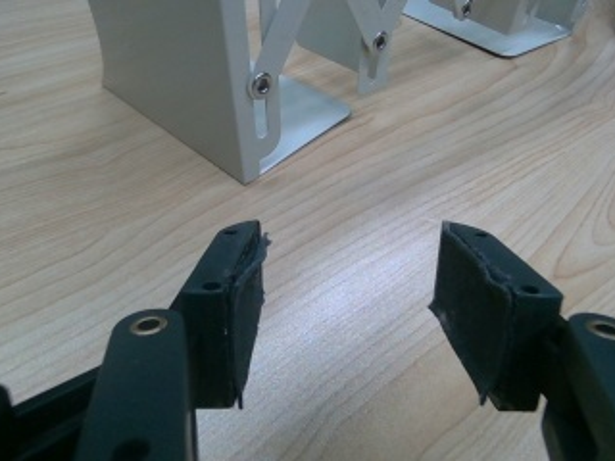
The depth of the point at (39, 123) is 9.1 inches.
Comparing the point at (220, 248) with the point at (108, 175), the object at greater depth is the point at (108, 175).
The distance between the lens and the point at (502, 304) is 2.9 inches.
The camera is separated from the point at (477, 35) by 12.6 inches.
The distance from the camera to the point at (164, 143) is 8.7 inches.
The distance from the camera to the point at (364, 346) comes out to 5.7 inches.
